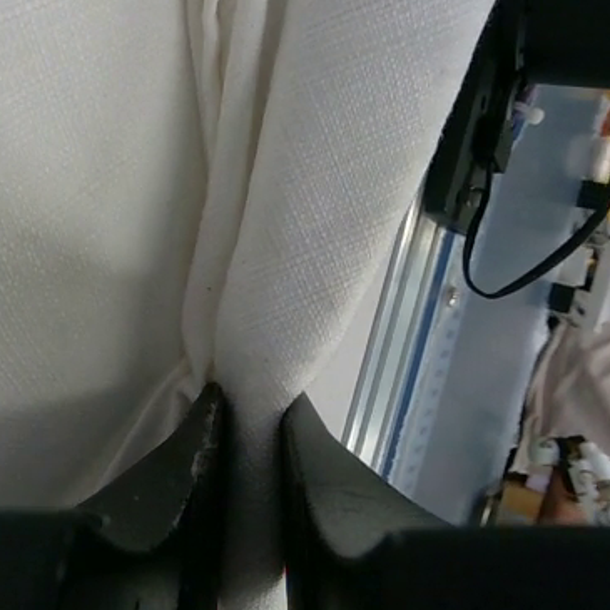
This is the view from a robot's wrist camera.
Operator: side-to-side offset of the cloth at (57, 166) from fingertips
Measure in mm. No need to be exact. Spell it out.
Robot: Left: thirty-one millimetres
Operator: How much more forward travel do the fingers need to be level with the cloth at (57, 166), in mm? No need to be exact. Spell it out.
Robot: Five millimetres
